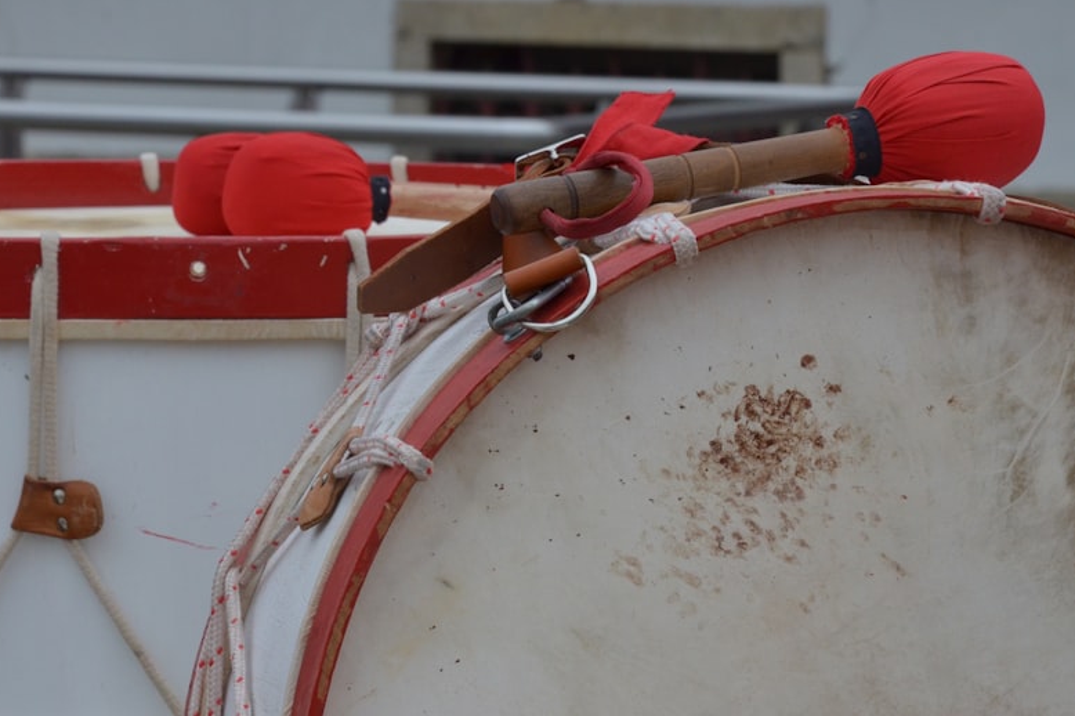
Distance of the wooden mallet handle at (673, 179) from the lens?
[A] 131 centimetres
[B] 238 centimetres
[A] 131 centimetres

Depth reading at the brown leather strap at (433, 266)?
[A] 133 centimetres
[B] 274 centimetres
[A] 133 centimetres

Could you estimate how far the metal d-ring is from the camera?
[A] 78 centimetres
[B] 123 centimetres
[B] 123 centimetres

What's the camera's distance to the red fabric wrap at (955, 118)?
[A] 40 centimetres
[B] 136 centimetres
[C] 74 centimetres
[B] 136 centimetres

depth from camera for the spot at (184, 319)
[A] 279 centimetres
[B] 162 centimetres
[B] 162 centimetres

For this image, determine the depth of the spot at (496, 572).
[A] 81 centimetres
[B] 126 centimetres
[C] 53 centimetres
[B] 126 centimetres

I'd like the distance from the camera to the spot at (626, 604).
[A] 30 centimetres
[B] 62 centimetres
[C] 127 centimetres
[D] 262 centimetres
[C] 127 centimetres

